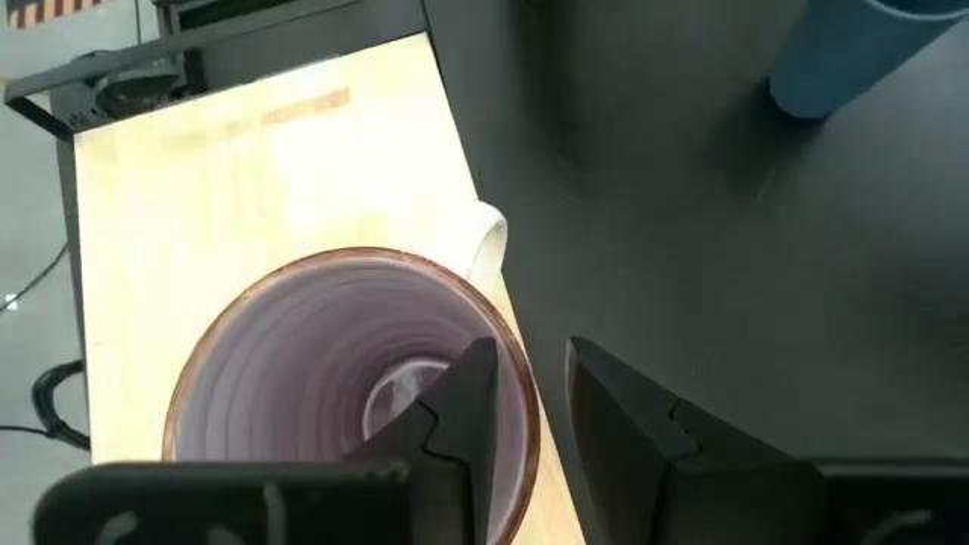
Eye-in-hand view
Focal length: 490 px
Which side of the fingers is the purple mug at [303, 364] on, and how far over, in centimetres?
Just about 6.5 cm left.
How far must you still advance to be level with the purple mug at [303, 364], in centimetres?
2.9 cm more.
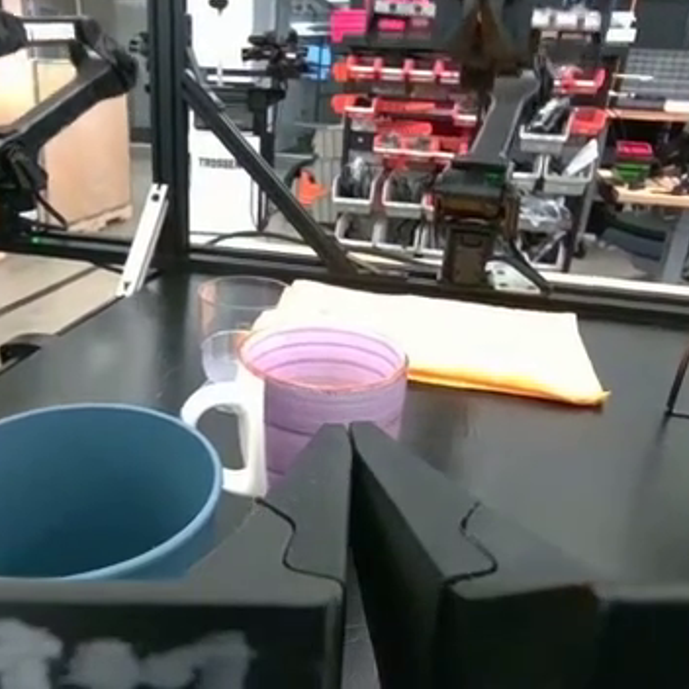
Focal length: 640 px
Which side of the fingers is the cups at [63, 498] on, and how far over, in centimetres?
Just about 8.6 cm left.
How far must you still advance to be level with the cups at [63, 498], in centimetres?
8.9 cm more.
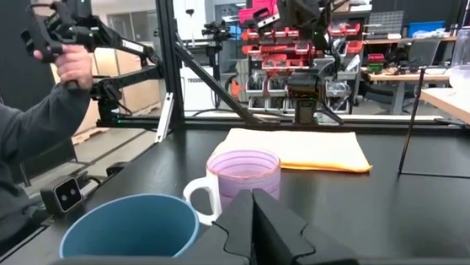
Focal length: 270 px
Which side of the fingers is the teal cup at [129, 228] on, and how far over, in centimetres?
Just about 8.4 cm left.
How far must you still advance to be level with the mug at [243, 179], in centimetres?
15.7 cm more.
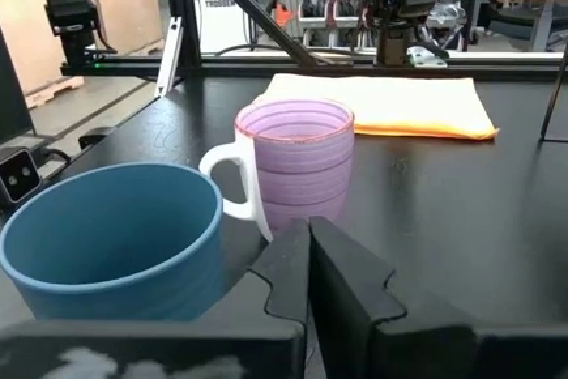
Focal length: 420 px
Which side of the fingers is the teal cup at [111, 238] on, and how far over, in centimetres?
Just about 8.6 cm left.
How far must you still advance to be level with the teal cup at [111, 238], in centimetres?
8.6 cm more.
